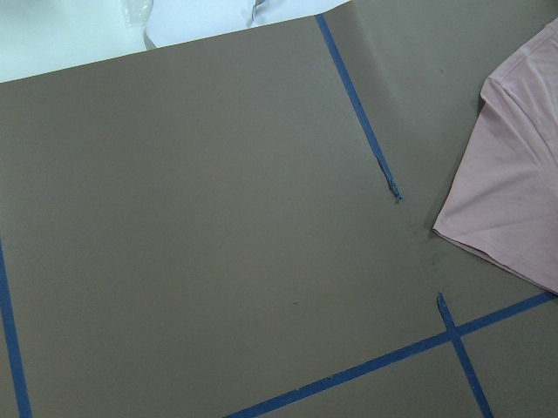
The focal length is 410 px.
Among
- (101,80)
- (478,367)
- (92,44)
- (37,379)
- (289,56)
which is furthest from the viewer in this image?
(92,44)

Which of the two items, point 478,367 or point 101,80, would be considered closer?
point 478,367

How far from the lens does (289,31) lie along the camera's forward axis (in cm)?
49.0

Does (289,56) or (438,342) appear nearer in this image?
(438,342)

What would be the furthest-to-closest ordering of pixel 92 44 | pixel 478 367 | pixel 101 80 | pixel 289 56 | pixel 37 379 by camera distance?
1. pixel 92 44
2. pixel 289 56
3. pixel 101 80
4. pixel 478 367
5. pixel 37 379

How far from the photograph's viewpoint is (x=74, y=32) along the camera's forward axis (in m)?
0.561

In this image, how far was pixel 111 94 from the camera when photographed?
445 millimetres

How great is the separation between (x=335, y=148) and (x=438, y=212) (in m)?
0.134

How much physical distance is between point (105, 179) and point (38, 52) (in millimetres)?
266

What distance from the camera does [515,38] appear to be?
52.3 centimetres

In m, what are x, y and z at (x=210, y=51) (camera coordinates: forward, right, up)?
(0.472, -0.080, 0.186)

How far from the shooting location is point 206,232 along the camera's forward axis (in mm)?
414

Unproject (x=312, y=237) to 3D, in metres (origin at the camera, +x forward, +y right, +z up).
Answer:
(0.424, 0.035, -0.027)

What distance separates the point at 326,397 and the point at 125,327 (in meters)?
0.201

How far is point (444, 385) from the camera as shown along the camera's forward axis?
39.6 cm

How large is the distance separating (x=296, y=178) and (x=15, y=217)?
0.285 metres

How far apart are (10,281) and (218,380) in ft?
0.714

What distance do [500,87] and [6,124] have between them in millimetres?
567

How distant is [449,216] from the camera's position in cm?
44.3

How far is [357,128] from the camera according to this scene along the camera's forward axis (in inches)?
18.26

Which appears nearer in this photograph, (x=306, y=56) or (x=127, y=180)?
(x=127, y=180)

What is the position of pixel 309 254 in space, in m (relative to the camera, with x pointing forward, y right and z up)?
(0.418, 0.031, -0.045)

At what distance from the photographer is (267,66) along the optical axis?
47.4 cm
